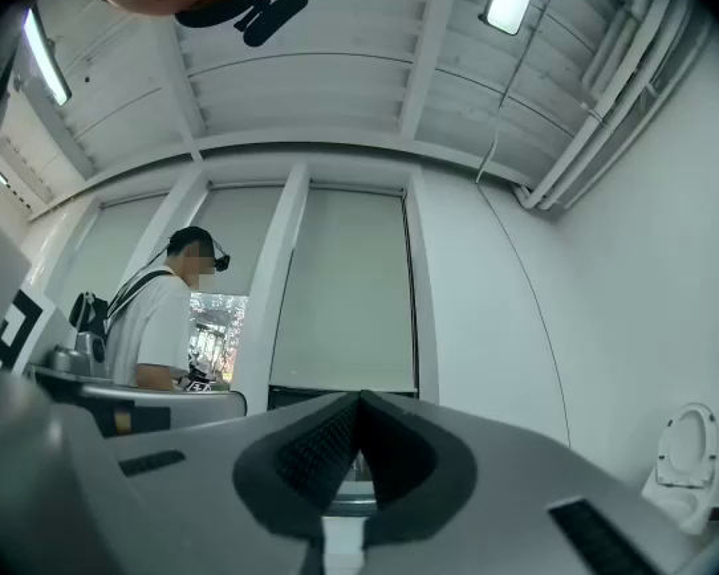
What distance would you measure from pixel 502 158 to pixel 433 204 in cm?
92.4

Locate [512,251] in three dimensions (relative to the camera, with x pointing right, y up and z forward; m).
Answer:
(1.012, 0.251, 1.130)

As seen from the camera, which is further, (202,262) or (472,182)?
(472,182)

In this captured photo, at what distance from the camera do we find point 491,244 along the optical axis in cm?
112.4

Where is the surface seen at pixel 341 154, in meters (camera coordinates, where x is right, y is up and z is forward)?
(-0.135, 1.002, 1.356)

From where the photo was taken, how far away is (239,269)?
1076 mm

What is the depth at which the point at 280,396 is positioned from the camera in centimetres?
83.9

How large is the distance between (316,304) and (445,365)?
2.275ft

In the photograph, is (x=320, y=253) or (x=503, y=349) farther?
(x=320, y=253)

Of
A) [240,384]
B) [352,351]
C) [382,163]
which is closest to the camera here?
[240,384]

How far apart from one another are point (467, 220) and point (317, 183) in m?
1.11

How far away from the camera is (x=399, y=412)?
85mm

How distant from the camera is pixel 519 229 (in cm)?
124.4

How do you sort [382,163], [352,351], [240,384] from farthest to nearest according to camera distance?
1. [382,163]
2. [352,351]
3. [240,384]

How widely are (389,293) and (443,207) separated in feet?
2.26

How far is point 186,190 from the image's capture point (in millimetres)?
1107

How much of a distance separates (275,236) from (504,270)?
4.278ft

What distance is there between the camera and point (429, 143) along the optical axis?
1220 mm

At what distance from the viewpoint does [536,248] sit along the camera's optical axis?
3.880ft

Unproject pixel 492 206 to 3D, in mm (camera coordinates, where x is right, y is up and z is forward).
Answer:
(1019, 637, 1320)

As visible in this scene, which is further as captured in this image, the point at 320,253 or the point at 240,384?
the point at 320,253

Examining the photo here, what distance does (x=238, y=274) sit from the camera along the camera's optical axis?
1.06 m

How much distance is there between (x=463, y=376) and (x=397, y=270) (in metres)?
0.69
